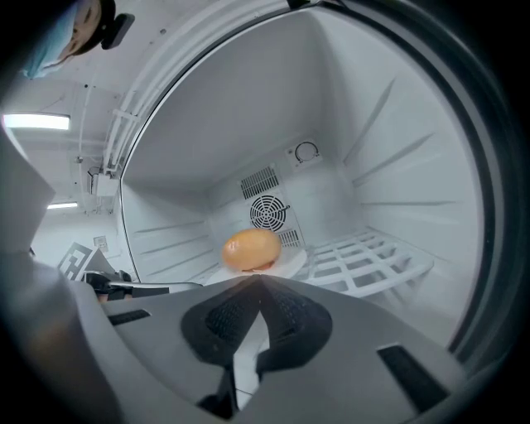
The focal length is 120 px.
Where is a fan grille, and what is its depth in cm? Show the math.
Location: (269, 213)
Edges: (250, 208), (285, 217)
Size in the image = sqrt((285 - 250)^2 + (217 - 208)^2) = 36 px
True size ≈ 8.2 cm
Distance = focal length * true size / size in the image = 120 * 8.2 / 36 = 27.3 cm
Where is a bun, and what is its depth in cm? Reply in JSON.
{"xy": [250, 249], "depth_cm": 16.0}
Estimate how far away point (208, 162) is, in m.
0.233
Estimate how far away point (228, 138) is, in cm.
18.8
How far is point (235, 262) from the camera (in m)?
0.164
